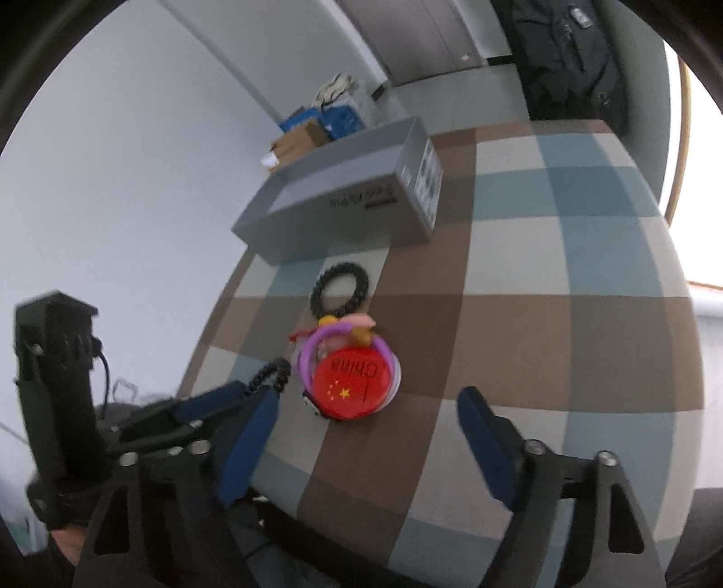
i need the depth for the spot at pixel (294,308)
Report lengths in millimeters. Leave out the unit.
225
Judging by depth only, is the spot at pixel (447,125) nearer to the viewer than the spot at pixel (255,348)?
no
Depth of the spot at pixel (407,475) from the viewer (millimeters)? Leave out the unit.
118
